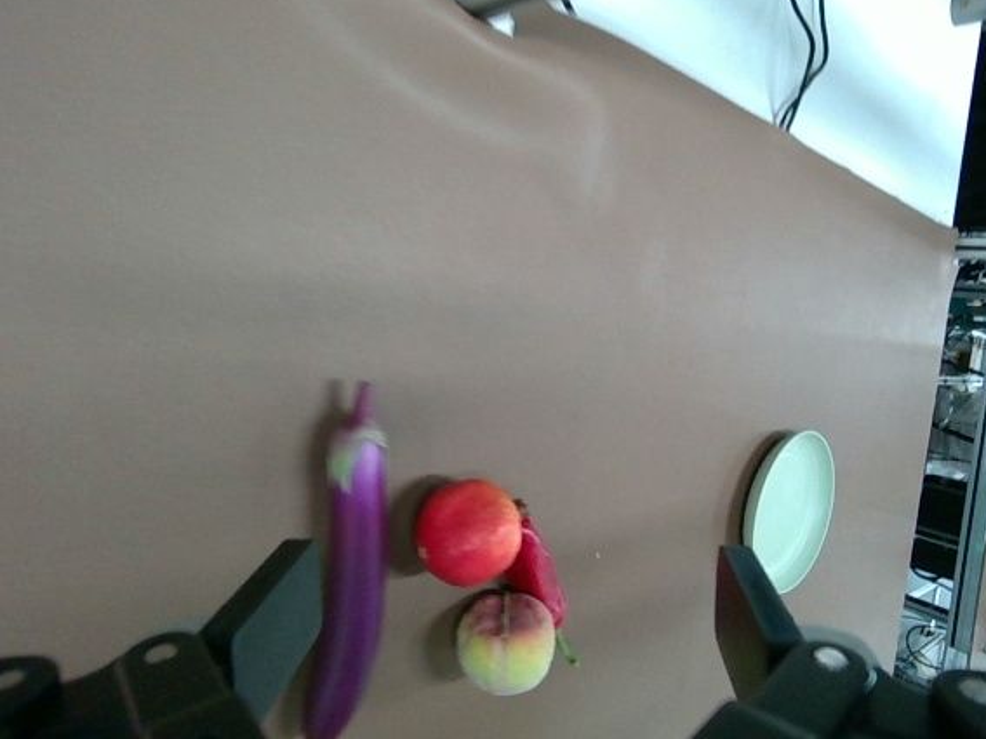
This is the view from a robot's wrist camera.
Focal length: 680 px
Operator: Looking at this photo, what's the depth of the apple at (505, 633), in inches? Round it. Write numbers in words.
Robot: Twenty-one inches
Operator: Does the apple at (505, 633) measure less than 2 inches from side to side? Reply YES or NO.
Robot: NO
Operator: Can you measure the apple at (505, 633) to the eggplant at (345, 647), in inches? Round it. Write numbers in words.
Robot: Five inches
